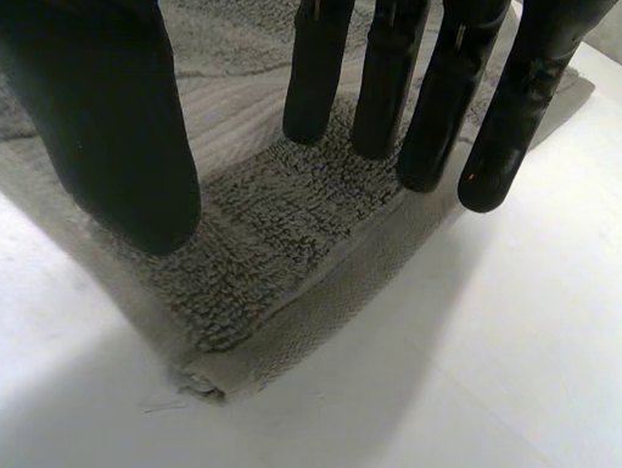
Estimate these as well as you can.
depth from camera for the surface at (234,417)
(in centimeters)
11.4 cm

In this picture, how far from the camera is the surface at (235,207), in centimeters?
14.9 cm

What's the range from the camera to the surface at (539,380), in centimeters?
15.0 cm

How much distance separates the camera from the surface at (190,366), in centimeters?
11.8 cm

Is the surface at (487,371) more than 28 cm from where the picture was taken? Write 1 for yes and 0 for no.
0

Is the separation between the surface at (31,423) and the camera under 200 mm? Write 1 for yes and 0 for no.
1

